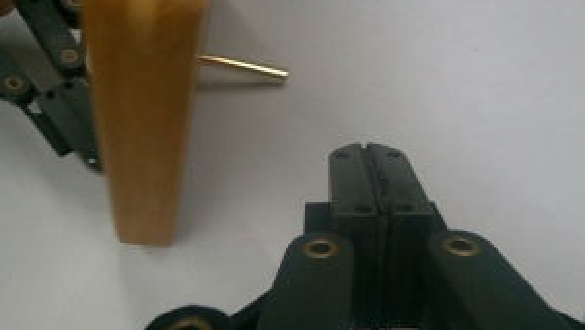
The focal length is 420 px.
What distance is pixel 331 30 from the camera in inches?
8.54

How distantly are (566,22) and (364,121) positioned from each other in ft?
0.399

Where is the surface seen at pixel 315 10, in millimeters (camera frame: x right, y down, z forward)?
(13, -84, 226)

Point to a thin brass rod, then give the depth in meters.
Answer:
(241, 68), 0.206 meters

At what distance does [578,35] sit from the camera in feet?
0.642

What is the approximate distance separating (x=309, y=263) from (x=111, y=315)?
11.7 centimetres

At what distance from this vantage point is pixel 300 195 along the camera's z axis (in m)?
0.171

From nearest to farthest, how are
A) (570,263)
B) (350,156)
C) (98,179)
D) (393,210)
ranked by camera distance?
(393,210) → (350,156) → (570,263) → (98,179)

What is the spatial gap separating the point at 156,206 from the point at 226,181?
4.0cm

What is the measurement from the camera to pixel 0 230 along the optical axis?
0.596ft

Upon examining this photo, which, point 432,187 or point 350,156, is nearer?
point 350,156

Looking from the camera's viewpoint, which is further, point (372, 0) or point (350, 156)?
point (372, 0)

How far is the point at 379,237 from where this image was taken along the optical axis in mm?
77

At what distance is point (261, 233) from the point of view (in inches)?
6.50

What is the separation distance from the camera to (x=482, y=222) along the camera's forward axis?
156 mm

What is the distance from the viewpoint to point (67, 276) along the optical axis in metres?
0.167

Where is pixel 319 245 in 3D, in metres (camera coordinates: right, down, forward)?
(0.005, 0.014, 0.073)

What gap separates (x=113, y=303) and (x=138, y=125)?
8.1cm
